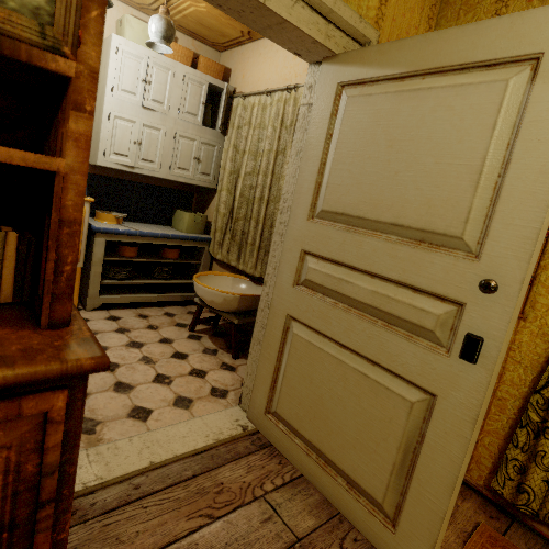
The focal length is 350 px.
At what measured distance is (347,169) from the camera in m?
1.66

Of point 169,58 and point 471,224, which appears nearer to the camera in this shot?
point 471,224

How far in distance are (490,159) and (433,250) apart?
1.20ft

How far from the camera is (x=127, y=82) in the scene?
9.91ft

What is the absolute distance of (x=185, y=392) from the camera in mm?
2365

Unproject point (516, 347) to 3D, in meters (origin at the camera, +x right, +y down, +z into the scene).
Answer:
(1.26, 0.38, 1.93)

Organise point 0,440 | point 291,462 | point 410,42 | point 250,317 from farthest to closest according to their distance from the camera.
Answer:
point 250,317, point 291,462, point 410,42, point 0,440

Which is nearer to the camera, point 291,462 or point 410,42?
point 410,42

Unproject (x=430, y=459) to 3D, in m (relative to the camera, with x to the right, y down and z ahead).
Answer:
(0.58, 0.69, 1.39)

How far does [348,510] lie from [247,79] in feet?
12.3

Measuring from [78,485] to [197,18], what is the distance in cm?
382

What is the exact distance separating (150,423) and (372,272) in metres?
1.48

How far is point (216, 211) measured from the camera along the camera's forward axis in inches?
150

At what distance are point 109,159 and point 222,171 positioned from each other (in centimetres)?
114

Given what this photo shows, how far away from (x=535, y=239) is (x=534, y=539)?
5.35 feet

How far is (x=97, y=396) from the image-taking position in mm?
2113

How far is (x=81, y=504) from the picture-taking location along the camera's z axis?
1451 mm

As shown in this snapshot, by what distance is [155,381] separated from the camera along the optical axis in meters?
2.41

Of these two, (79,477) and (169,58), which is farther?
(169,58)

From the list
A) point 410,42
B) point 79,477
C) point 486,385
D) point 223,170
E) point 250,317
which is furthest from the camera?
point 223,170

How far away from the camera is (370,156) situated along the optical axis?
1.57 metres

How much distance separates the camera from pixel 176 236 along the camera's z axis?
360 centimetres

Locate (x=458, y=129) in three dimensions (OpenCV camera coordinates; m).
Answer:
(0.68, -0.54, 1.31)
